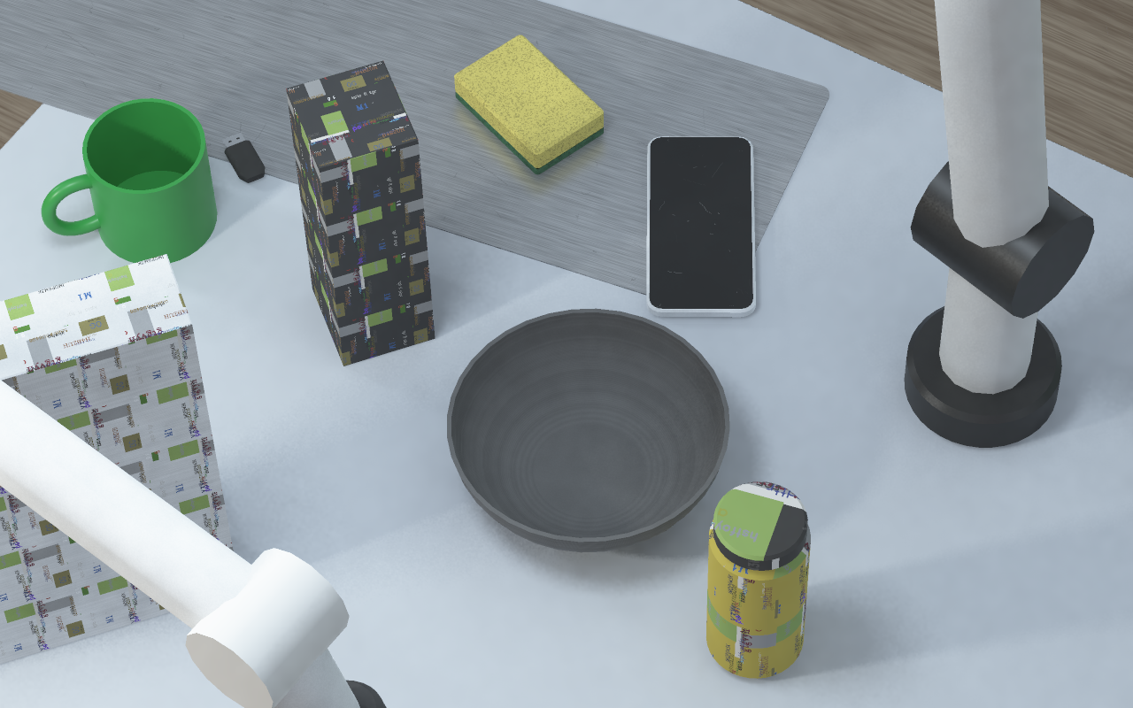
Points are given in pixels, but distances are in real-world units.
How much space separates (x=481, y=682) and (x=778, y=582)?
21.5 cm

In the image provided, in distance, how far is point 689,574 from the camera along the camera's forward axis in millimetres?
2192

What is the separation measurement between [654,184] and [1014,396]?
30.6cm

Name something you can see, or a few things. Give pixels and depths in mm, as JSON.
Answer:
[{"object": "mug", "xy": [142, 182], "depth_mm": 2382}, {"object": "sponge", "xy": [528, 104], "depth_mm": 2388}]

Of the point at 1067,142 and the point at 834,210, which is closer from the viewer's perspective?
the point at 834,210

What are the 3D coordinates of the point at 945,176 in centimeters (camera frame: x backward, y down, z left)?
(-211.5, -10.9, -23.4)

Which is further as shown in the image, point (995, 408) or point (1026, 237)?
point (995, 408)

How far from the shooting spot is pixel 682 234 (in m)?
2.340

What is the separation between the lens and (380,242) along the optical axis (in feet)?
7.217

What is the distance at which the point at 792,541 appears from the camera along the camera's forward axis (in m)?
2.038

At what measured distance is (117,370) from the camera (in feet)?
6.450

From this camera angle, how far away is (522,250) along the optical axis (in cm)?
234.5

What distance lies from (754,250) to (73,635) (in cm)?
53.2

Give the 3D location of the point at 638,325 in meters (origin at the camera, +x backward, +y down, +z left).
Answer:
(-2.240, -0.019, -0.047)

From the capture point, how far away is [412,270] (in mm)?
2235

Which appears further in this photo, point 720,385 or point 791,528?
point 720,385

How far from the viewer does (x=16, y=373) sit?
1938mm

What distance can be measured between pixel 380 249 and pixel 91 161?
24.3 cm
